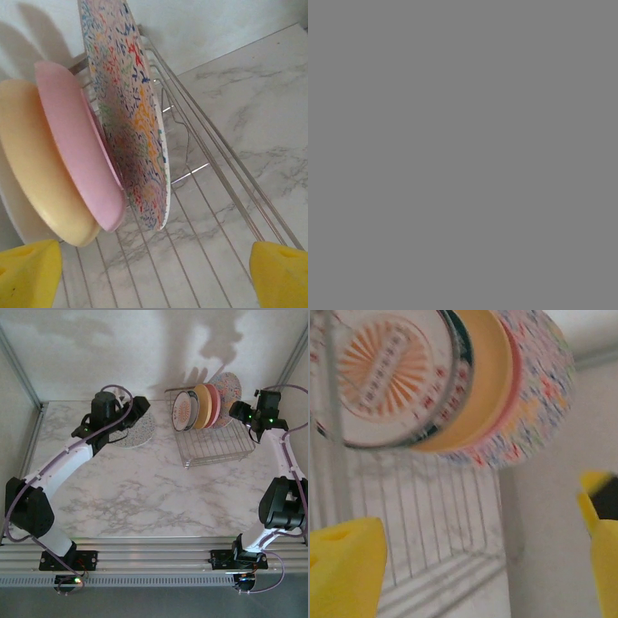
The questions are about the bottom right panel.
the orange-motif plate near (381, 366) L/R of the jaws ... left
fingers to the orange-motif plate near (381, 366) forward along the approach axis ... 282 millimetres
